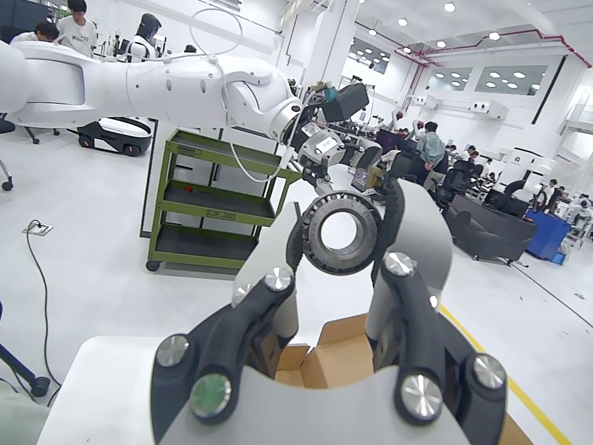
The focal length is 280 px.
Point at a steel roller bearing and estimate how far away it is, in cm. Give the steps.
Pixel: (344, 261)
Endpoints: (331, 273), (347, 191)
Size in pixels = sqrt((347 - 331)^2 + (273 - 191)^2) = 84 px
Actual size ≈ 3.5 cm
Distance from the camera = focal length * actual size / size in pixels = 280 * 3.5 / 84 = 11.7 cm
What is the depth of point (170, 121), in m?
0.448
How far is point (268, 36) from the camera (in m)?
6.359
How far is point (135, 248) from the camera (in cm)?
166.6
